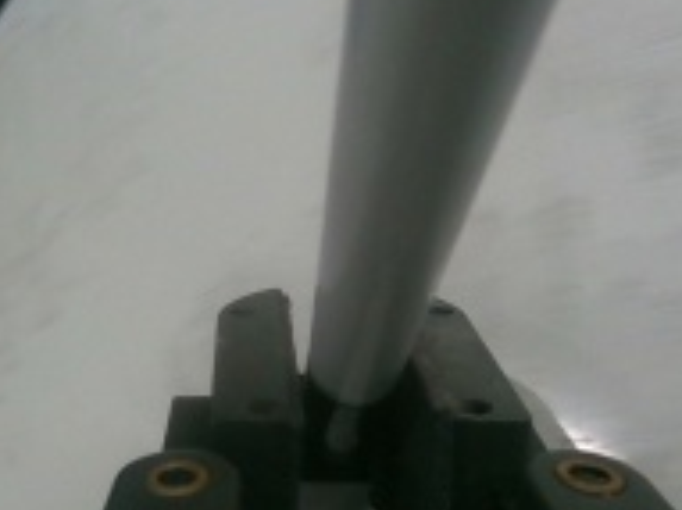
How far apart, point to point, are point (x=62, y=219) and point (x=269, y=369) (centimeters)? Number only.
10.4

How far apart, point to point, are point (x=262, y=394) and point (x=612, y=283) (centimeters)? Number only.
5.8

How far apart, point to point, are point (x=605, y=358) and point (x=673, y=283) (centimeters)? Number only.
1.3

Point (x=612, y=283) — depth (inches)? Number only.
4.4

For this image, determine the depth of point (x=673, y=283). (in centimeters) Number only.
10.9

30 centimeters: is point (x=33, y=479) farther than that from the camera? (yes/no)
no

